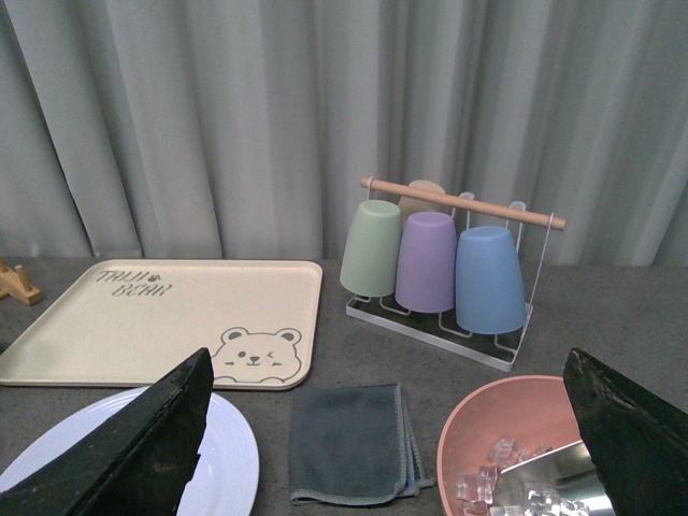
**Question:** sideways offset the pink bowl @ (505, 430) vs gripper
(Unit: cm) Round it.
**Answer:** 13 cm to the right

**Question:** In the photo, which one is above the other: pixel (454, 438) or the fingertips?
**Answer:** the fingertips

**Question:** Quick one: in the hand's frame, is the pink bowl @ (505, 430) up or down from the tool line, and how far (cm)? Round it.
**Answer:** 25 cm down

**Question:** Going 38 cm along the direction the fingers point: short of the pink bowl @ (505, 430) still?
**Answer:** no

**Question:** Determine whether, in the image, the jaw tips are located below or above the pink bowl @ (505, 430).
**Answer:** above

